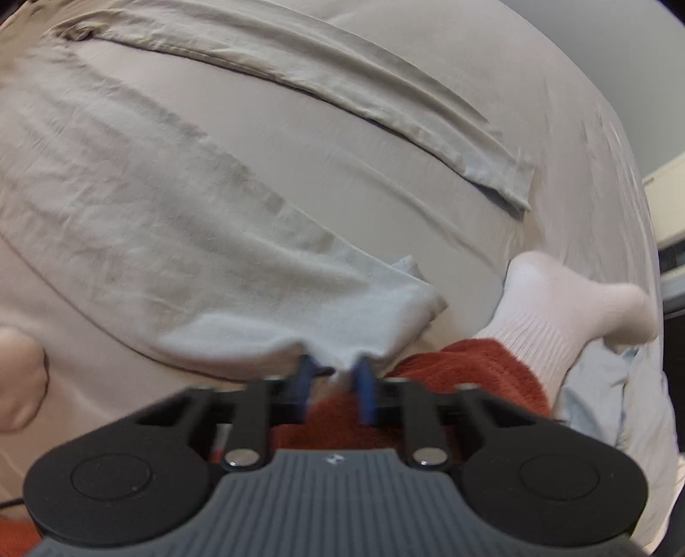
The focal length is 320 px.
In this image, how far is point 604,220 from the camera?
35.9 cm

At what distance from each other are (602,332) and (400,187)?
22.8cm

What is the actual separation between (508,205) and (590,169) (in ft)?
0.986

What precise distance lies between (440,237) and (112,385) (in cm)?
26.3

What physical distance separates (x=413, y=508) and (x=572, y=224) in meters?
0.417

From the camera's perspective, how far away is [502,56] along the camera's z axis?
415mm

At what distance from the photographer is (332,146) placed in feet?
0.797

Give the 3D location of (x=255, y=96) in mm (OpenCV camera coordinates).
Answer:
(-70, -168, 237)

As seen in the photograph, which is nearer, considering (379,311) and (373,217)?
(379,311)

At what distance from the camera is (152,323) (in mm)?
171

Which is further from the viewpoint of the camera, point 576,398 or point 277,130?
point 277,130

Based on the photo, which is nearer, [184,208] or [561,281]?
[184,208]

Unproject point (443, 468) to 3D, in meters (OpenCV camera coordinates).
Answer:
(0.021, 0.036, 0.054)

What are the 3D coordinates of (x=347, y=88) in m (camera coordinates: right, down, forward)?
(0.011, -0.195, 0.268)

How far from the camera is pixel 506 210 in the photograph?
28.6cm

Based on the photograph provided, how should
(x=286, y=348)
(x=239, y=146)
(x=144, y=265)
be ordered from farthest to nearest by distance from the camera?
(x=239, y=146), (x=144, y=265), (x=286, y=348)

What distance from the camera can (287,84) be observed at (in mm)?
251

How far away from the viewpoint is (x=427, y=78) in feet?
1.005

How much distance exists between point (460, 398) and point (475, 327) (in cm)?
17.3

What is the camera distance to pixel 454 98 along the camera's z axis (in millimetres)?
311

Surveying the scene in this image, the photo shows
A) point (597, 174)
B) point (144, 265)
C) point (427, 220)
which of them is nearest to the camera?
point (144, 265)

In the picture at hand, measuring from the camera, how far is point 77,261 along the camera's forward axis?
0.165 meters

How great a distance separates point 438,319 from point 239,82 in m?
0.265
